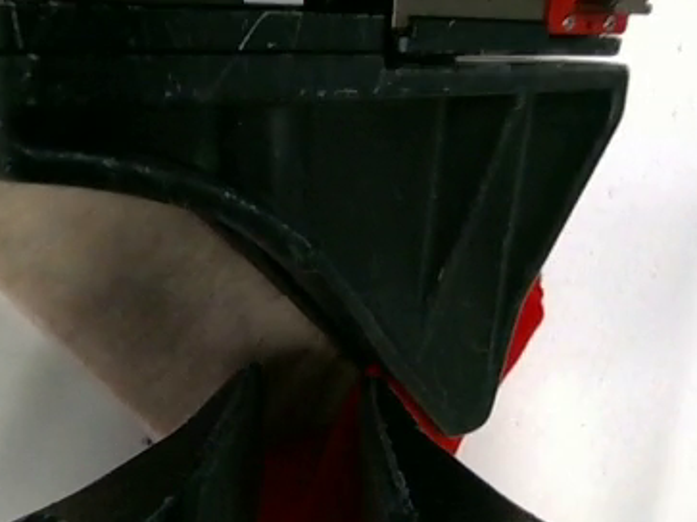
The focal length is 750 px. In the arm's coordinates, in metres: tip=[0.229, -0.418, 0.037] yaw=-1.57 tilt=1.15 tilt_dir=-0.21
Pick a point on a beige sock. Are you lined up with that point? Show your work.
Beige sock: pixel (93, 269)
Going straight down, the gripper lands at: (272, 398)
Error right in the picture ≈ -0.040 m
Error up in the picture ≈ 0.024 m
Picture right, in the arm's axes = (cos(yaw), sin(yaw)) = (cos(-1.57), sin(-1.57)) = (0.001, -1.000)
Picture up, in the arm's axes = (-sin(yaw), cos(yaw)) = (1.000, 0.001)
Move = error right * picture right + error up * picture up = -0.040 * (0.001, -1.000) + 0.024 * (1.000, 0.001) = (0.024, 0.040) m
New position = tip + move = (0.229, -0.418) + (0.024, 0.040) = (0.253, -0.378) m
Distance to move = sqrt(0.024^2 + 0.040^2) = 0.047 m
Lined up (within 0.02 m)? 0.047 >= 0.02, so no
